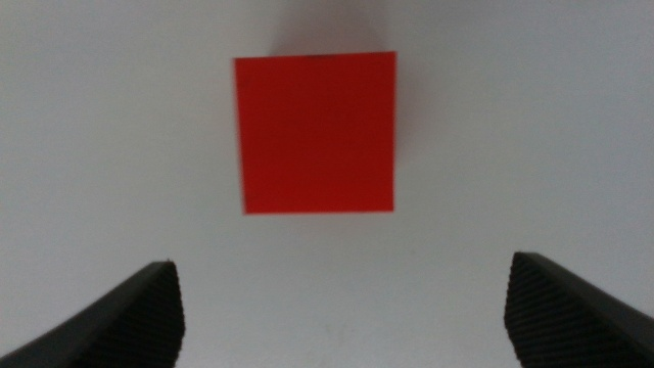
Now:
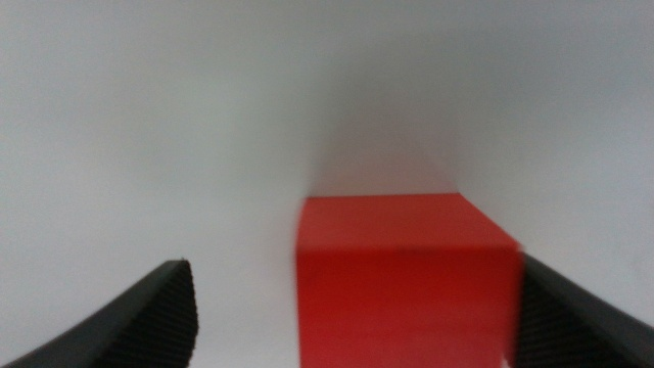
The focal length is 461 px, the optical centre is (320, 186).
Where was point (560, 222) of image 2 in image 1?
[295, 331]
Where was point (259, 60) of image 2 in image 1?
[61, 237]
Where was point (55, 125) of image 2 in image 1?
out of view
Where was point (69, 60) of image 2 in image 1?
out of view
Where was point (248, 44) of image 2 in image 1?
[52, 228]
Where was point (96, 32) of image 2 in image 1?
out of view
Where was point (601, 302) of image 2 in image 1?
on the gripper
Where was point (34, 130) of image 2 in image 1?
out of view
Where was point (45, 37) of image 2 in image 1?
out of view
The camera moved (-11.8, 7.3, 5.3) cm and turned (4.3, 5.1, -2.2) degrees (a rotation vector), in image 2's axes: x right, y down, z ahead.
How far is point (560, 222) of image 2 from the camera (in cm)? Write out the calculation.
Same point in image 1: (295, 331)
Lens distortion: small
With the camera's turn undone = (295, 331) rotated by (-4.3, -5.1, 2.2) degrees = (246, 370)
Shift in x = 246 − 560 = -314 px
Pixels from centre = 246 − 320 = -74 px
Depth = (focal length × move right − pixels from centre × move ahead) / shift = (461 × (-11.8) − (-74) × 5.3) / (-314) = (-5439.8 − (-392.2)) / (-314) = -5047.6 / (-314) = 16.1 cm
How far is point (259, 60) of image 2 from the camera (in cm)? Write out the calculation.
Same point in image 1: (61, 237)
Lens distortion: small
With the camera's turn undone = (61, 237) rotated by (-4.3, -5.1, 2.2) degrees = (-2, 265)
Shift in x = -2 − 259 = -261 px
Pixels from centre = -2 − 320 = -322 px
Depth = (focal length × move right − pixels from centre × move ahead) / shift = (461 × (-11.8) − (-322) × 5.3) / (-261) = (-5439.8 − (-1706.6)) / (-261) = -3733.2 / (-261) = 14.3 cm
